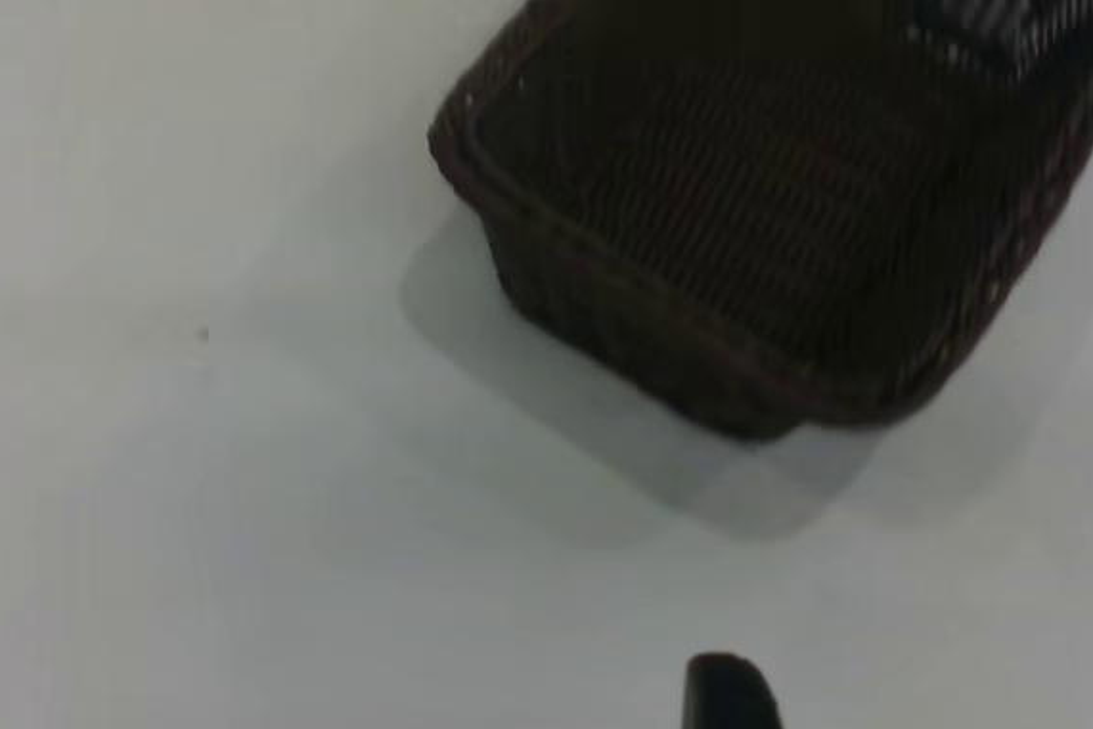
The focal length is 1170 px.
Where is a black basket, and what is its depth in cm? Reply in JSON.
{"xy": [764, 209], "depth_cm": 50.8}
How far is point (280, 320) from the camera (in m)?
0.489
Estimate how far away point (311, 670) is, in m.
0.430
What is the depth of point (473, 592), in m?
0.447
